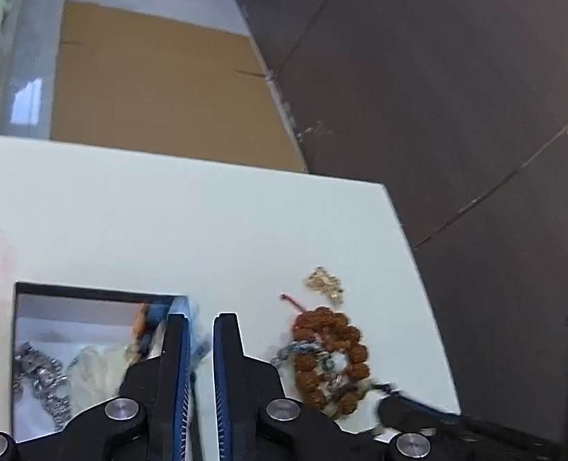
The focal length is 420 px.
3D dist pixel [62, 163] to the dark wardrobe wall near [505, 14] - 32.5 inches
the dark wardrobe wall near [505, 14] camera depth - 26.9 inches
pixel [541, 219] z distance from camera - 25.9 inches
pixel [230, 73] depth beyond pixel [439, 137] - 16.4 inches
3D dist pixel [192, 39] to pixel [164, 207] - 44.0 inches
measured distance pixel [230, 73] to pixel [466, 404] - 43.9 inches
